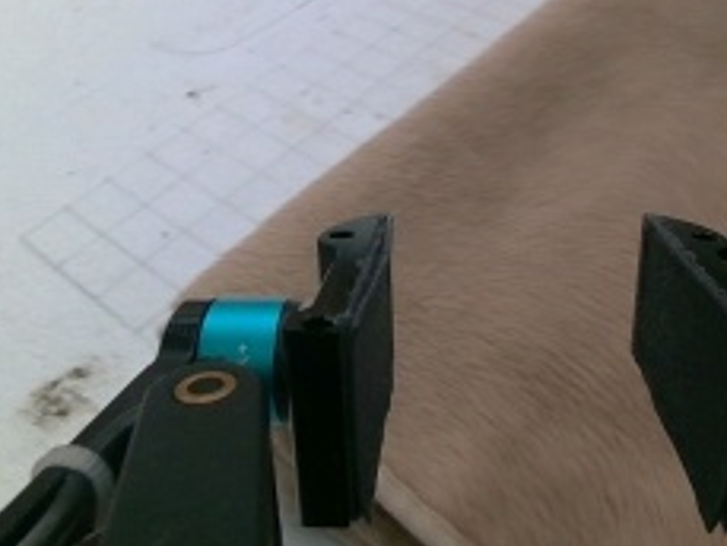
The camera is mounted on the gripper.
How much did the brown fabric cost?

I can't tell what the brown fabric cost from the photo.

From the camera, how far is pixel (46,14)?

Around 15 inches.

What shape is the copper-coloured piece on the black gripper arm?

A round ring

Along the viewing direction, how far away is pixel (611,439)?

Close to 7 inches.

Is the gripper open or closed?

Open

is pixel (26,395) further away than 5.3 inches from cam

yep

